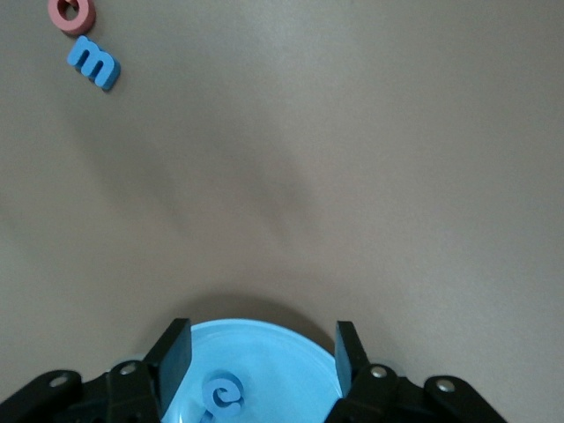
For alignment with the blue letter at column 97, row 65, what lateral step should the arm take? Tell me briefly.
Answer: From here, 0.131 m left.
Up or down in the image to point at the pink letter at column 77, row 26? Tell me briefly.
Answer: Up, in the image.
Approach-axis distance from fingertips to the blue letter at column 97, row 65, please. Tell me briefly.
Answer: It's 0.105 m.
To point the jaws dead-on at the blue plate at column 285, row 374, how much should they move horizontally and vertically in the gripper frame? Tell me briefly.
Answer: It's 0.010 m right and 0.068 m down.
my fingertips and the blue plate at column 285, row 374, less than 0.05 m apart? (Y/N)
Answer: N
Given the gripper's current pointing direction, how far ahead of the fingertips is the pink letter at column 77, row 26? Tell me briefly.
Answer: About 0.105 m.
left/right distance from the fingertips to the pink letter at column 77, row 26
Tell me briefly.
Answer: 0.145 m left, roughly.
